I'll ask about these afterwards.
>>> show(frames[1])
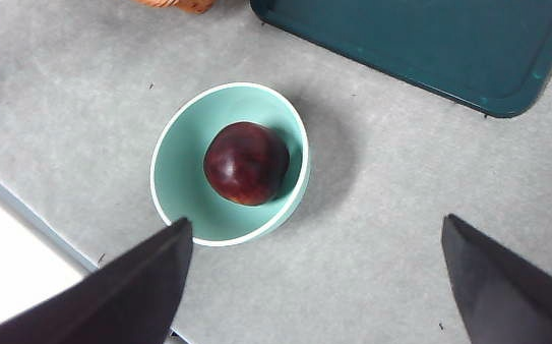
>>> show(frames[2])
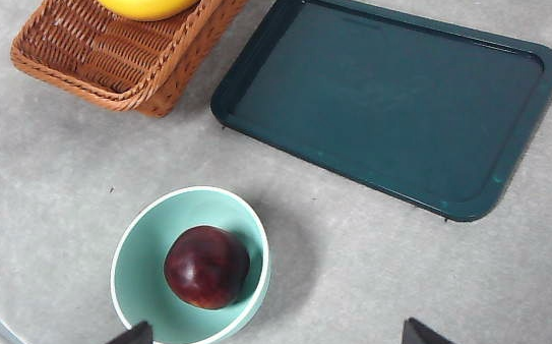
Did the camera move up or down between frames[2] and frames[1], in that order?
down
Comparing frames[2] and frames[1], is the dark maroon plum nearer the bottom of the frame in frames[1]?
no
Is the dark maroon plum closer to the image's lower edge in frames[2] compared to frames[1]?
yes
